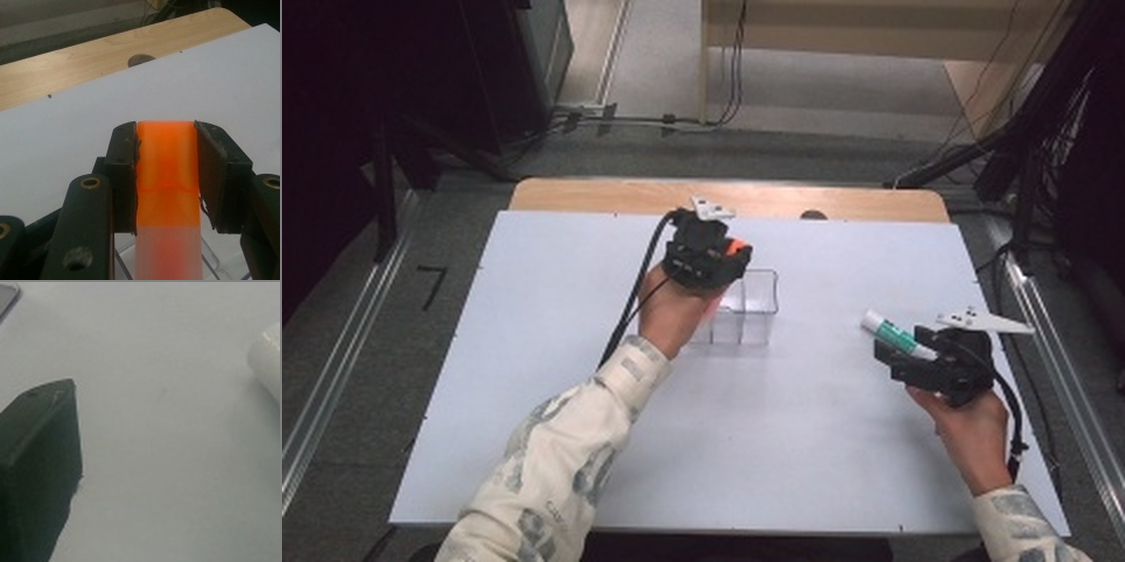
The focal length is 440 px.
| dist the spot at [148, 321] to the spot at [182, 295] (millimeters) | 24 |
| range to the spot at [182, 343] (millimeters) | 208 |
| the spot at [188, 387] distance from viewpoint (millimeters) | 194 |
